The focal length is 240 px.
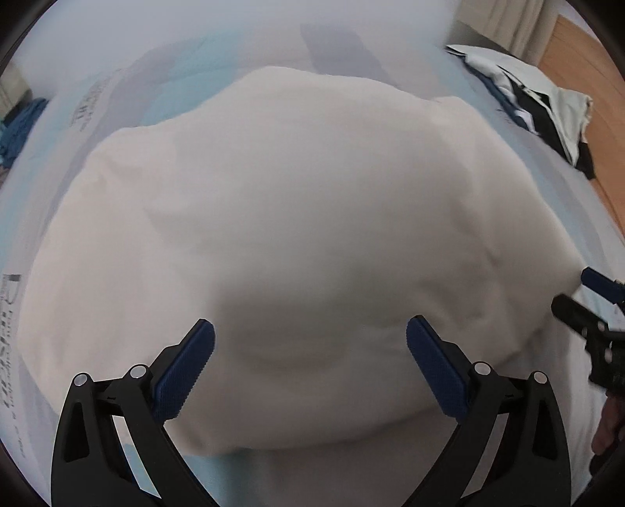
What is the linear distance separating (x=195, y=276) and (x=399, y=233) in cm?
14.1

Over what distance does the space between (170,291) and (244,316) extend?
0.177ft

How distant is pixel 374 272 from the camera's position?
0.149m

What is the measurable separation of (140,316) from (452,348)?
0.175 meters

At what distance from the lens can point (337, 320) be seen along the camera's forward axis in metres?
0.135

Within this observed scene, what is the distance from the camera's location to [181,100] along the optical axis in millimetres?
272

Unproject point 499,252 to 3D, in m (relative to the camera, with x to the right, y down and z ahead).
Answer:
(0.168, -0.003, 0.166)

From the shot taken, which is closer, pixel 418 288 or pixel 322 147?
pixel 418 288

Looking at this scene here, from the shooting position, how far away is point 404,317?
0.453 feet

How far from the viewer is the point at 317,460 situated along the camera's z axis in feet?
0.318

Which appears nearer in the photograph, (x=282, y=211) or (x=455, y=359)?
(x=455, y=359)

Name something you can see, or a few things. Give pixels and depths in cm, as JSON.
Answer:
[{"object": "cream garment", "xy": [297, 234], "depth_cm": 15.5}]

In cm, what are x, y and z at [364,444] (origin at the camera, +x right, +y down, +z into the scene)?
(3.0, 10.7, 10.2)

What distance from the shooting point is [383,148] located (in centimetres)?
18.2

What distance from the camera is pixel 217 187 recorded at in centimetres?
16.0

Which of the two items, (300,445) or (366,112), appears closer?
(300,445)

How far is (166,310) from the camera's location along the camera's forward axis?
13.0 centimetres

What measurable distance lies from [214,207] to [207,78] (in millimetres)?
331
